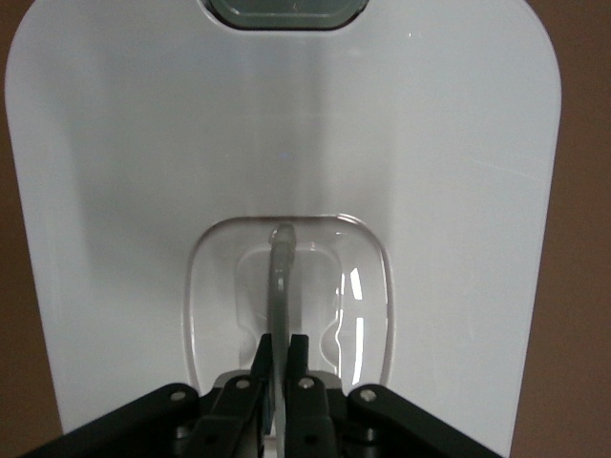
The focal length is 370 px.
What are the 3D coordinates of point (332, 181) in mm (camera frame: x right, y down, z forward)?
(13, -27, 195)

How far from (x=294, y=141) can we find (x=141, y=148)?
78mm

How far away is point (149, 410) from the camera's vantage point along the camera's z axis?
0.338 ft

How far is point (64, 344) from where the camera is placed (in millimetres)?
210

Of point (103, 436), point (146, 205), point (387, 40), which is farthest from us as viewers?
point (146, 205)

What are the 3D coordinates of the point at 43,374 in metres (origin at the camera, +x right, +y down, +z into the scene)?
(-0.157, 0.084, 0.217)

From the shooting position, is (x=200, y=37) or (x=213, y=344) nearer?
(x=200, y=37)

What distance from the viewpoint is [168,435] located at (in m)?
0.107

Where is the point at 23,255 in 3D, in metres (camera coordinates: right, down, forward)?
(-0.156, 0.012, 0.201)

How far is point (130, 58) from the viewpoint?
0.175 metres

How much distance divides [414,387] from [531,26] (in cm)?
20.5

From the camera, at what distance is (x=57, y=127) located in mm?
183

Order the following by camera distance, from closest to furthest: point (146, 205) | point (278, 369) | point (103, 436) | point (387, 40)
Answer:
point (103, 436), point (278, 369), point (387, 40), point (146, 205)

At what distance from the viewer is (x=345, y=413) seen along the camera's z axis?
4.34 inches

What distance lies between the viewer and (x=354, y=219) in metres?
0.203

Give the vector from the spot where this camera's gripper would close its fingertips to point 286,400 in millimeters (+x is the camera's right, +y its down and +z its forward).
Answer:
(4, -11, -51)

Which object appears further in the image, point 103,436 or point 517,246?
point 517,246

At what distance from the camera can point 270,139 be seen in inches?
7.30

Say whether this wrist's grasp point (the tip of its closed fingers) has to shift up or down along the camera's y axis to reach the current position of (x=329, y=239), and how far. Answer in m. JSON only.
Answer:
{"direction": "up", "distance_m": 0.058}

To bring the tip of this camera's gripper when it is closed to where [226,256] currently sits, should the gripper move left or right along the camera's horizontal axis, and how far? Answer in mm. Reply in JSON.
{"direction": "left", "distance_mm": 35}

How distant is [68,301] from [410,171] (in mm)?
201

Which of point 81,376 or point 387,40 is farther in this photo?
point 81,376

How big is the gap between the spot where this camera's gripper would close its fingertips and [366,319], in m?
0.068

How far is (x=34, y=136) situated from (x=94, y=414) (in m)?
0.162

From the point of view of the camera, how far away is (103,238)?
19.8cm

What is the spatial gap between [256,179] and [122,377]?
140 millimetres

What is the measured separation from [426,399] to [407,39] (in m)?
0.205
